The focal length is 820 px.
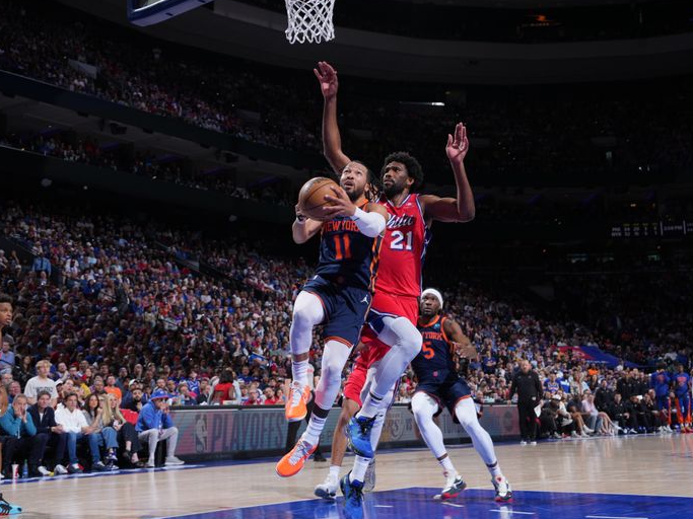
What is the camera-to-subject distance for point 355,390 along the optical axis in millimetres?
8194

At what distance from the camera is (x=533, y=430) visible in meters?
19.9

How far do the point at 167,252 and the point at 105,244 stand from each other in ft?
8.95

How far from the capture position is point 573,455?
14.5 metres

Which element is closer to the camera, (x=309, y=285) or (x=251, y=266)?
(x=309, y=285)

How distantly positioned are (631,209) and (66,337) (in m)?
32.1

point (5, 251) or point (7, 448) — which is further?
point (5, 251)

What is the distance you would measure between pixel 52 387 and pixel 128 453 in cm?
167

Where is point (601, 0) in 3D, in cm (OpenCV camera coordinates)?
(1289, -1313, 4172)

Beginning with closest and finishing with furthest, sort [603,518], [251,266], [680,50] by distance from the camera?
[603,518] < [251,266] < [680,50]

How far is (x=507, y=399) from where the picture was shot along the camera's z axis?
70.7ft

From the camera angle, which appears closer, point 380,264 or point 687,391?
point 380,264

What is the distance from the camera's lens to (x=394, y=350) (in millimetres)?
7039

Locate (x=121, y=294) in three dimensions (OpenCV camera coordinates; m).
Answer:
(-6.14, 0.95, 22.22)

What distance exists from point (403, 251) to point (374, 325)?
826 mm

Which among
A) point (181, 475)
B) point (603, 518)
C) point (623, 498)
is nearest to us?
point (603, 518)

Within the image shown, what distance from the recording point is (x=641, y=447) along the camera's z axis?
1638 centimetres

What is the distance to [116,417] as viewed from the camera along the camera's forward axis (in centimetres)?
1361

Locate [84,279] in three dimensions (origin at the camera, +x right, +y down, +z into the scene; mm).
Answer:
(-7191, 544, 22358)

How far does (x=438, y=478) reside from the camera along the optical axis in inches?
422

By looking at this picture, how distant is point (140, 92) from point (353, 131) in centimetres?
1199

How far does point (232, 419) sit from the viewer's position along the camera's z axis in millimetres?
15496

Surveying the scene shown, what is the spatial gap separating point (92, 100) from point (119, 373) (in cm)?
1490
